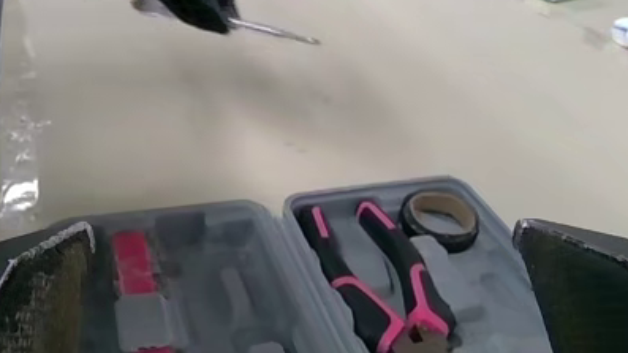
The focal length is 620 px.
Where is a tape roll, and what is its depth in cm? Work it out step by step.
Location: (426, 204)
Endpoints: (405, 202), (478, 235)
Size in the image = √((478 - 405)² + (235 - 202)²) = 80 px
Real size ≈ 4.3 cm
Depth = focal length × real size / size in the image = 620 × 4.3 / 80 = 33.3 cm
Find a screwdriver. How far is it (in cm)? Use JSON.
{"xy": [144, 2], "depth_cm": 42.2}
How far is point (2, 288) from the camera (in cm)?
6.9
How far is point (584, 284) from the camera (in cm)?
8.3
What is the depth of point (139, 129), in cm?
44.3
